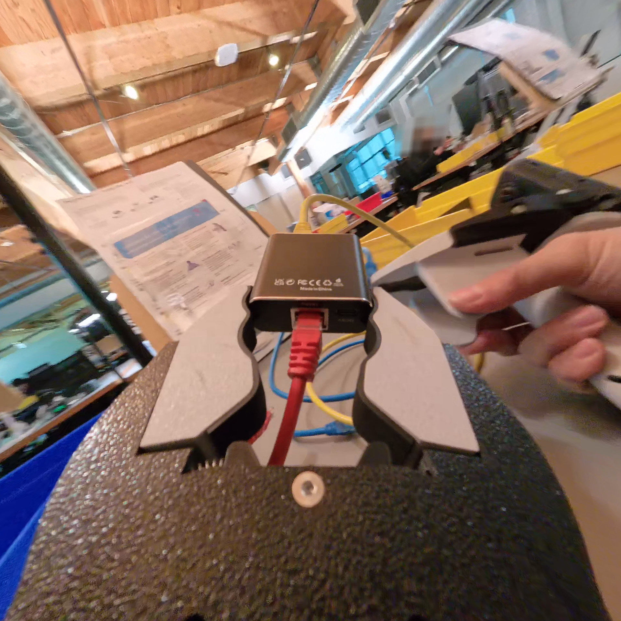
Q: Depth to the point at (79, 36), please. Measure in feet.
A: 7.9
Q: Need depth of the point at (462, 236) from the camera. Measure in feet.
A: 0.5
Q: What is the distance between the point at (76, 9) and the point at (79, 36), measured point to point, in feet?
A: 0.7
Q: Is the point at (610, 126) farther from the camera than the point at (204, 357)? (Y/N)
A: Y.
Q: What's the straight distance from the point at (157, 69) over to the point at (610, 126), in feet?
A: 12.6
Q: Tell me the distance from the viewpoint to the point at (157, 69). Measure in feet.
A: 9.0
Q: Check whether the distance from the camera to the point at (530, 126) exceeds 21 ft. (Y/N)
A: N.
